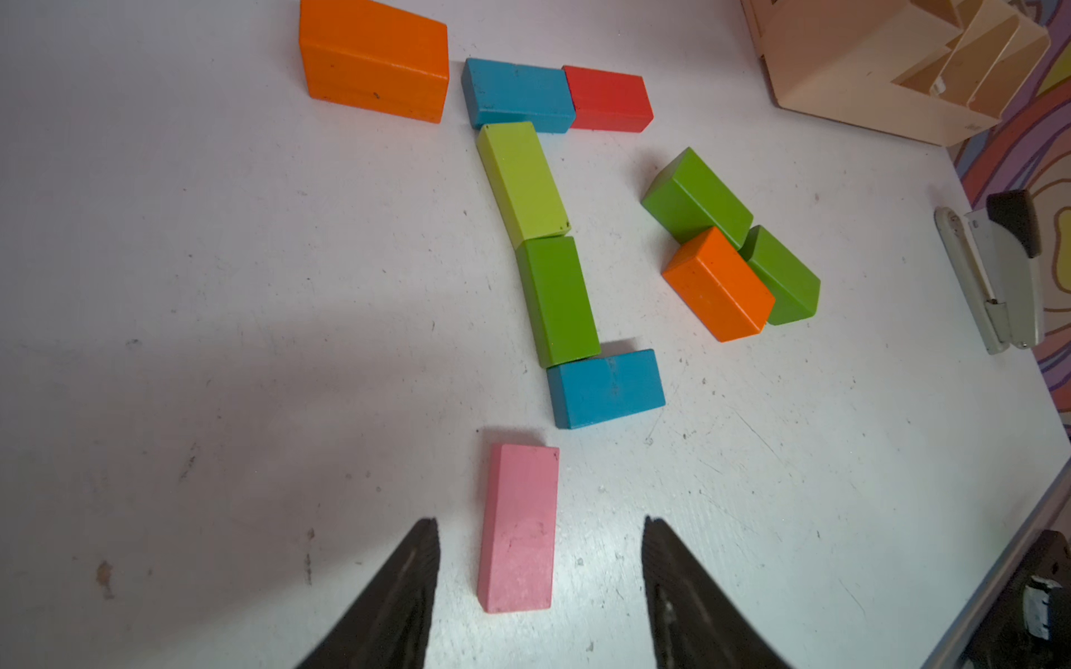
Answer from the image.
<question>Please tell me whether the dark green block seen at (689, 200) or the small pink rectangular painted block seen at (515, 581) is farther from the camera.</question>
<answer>dark green block</answer>
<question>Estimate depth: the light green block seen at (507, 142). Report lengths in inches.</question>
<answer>7.6</answer>
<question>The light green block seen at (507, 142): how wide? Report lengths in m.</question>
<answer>0.032</answer>
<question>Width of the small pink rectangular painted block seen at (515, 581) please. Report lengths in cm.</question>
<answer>3.0</answer>
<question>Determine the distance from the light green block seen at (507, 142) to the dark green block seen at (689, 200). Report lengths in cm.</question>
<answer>11.0</answer>
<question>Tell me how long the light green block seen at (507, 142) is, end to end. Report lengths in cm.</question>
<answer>6.0</answer>
